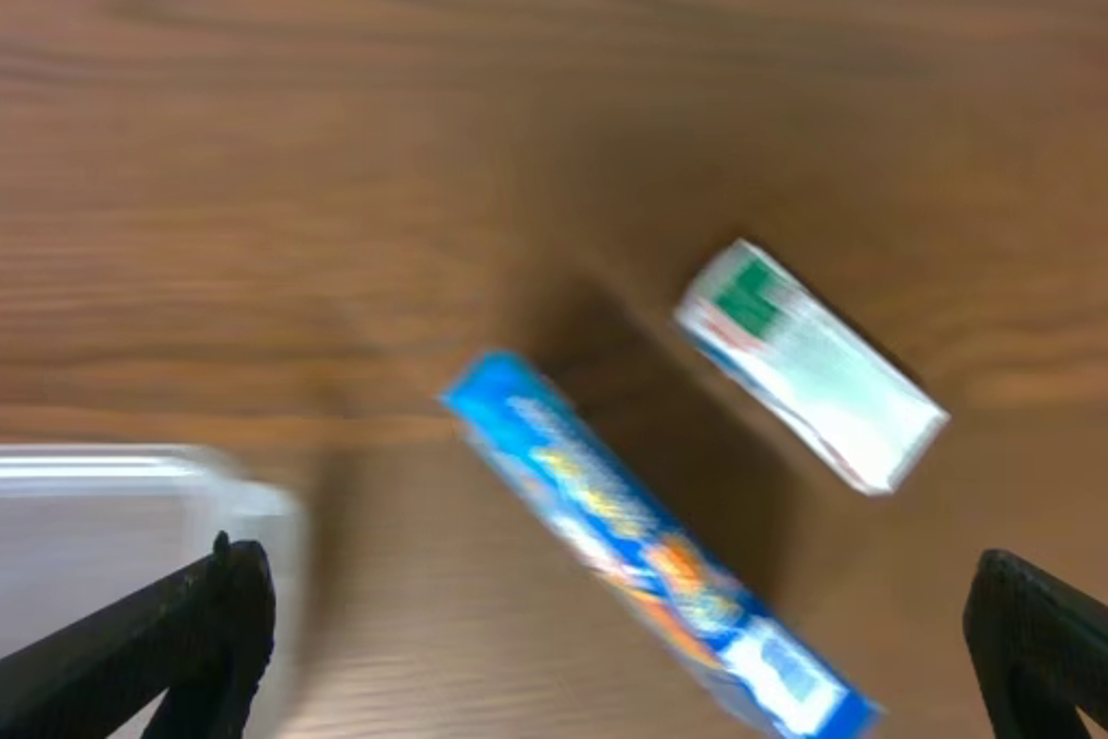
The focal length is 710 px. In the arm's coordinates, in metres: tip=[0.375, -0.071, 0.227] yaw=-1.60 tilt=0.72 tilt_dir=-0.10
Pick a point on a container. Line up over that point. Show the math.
Container: at (66, 522)
Spot straight below the gripper: (583, 567)
Gap right in the image ~ -0.230 m
Gap up in the image ~ 0.015 m
Image right, in the arm's axes = (cos(yaw), sin(yaw)) = (cos(-1.60), sin(-1.60)) = (-0.029, -1.000)
Image up, in the arm's axes = (-sin(yaw), cos(yaw)) = (1.000, -0.029)
Move = gap right * image right + gap up * image up = -0.230 * (-0.029, -1.000) + 0.015 * (1.000, -0.029) = (0.022, 0.230) m
New position = tip + move = (0.375, -0.071) + (0.022, 0.230) = (0.397, 0.159) m
Length of the move = sqrt(0.022**2 + 0.230**2) = 0.231 m
Lined up to begin with (within 0.02 m)? 0.231 >= 0.02, so no
